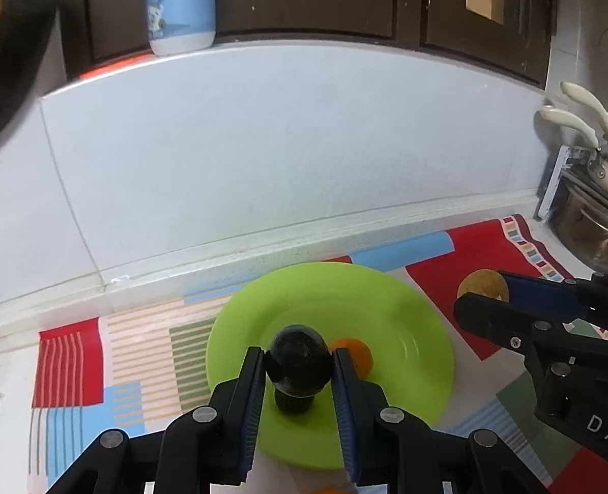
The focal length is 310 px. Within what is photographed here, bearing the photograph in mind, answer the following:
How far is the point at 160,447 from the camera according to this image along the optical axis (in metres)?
0.062

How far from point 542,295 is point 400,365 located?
161 mm

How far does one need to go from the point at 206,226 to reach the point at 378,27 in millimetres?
300

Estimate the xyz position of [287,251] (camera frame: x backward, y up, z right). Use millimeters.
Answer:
(-329, -5, -17)

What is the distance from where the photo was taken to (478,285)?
0.124 metres

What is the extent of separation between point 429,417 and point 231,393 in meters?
0.184

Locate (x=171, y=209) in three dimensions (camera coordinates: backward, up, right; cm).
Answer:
(-26.9, 3.6, -12.2)

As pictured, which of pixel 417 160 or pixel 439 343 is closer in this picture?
pixel 439 343

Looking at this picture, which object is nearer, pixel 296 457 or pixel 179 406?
pixel 296 457

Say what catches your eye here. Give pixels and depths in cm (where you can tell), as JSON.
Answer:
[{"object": "orange fruit", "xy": [354, 352]}, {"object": "green plate", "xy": [403, 318], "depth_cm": 28.7}]

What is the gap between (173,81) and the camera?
20.6 centimetres

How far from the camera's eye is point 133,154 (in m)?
0.227

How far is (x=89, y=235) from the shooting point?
24.6 centimetres

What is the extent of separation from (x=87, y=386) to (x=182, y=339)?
0.111 m

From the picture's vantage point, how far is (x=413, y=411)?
0.680ft

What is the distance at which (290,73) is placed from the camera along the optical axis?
0.781 ft

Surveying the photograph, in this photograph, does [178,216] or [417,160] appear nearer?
[178,216]

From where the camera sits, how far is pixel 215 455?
0.062 metres
